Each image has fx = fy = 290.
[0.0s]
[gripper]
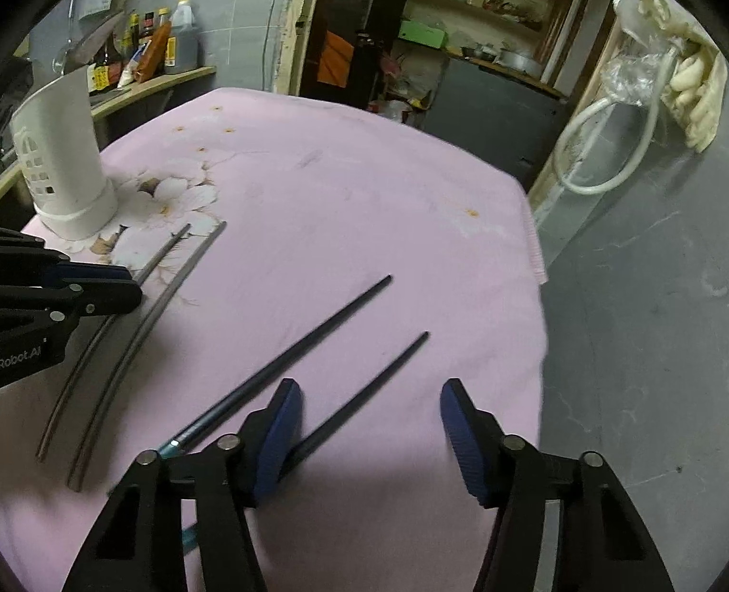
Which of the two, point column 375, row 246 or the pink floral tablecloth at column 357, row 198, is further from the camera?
pink floral tablecloth at column 357, row 198
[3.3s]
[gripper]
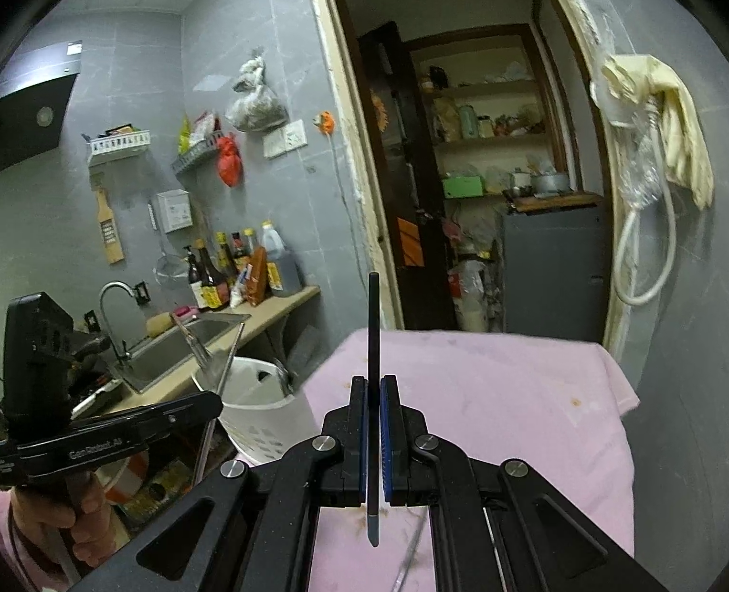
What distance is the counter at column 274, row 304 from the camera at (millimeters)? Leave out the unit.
884
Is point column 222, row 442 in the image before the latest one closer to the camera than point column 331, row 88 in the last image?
yes
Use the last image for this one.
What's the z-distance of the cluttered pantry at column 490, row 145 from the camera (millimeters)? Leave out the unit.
1648
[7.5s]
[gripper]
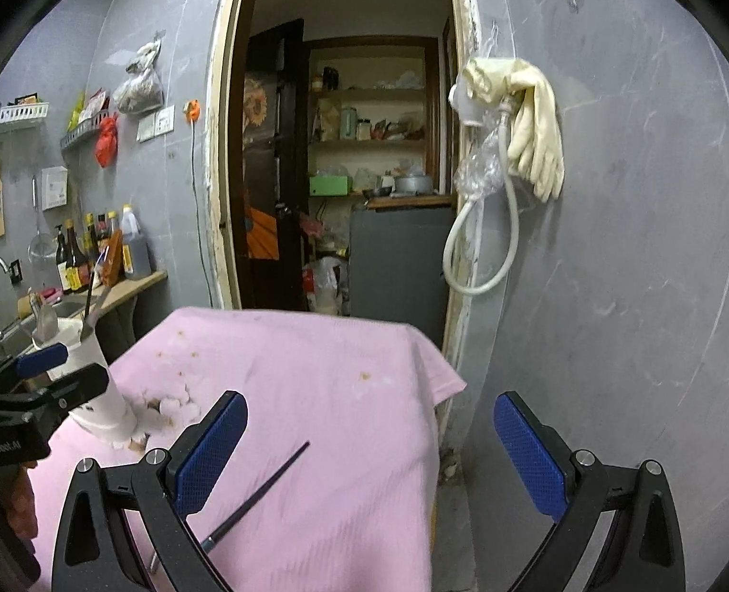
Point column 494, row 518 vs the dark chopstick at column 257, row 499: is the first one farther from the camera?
yes
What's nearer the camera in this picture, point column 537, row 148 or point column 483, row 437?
point column 537, row 148
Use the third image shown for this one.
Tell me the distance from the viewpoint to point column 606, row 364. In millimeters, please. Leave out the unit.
304
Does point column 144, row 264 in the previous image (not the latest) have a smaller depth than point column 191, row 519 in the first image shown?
no
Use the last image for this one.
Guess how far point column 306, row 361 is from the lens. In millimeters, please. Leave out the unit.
397
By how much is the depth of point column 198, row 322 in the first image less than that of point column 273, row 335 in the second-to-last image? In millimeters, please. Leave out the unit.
854
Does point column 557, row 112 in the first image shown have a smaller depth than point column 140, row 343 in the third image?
no
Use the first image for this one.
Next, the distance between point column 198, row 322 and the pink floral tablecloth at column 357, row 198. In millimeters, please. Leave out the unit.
146
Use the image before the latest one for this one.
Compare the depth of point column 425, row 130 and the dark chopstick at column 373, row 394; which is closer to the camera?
dark chopstick at column 373, row 394
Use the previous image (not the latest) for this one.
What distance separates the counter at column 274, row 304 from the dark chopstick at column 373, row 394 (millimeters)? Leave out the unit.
817
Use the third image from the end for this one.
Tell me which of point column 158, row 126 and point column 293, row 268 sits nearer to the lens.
point column 293, row 268
